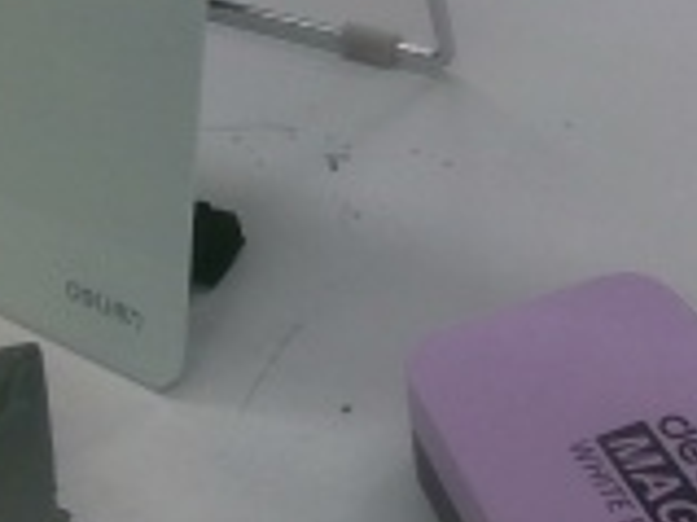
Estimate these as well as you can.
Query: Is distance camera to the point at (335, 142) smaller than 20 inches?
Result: yes
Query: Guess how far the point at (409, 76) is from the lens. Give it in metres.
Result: 0.288 metres
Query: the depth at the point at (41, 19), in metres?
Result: 0.188 metres
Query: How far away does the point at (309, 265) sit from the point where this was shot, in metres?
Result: 0.224 metres
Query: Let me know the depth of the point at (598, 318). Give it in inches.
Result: 6.3 inches
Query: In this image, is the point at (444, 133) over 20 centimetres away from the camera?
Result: yes
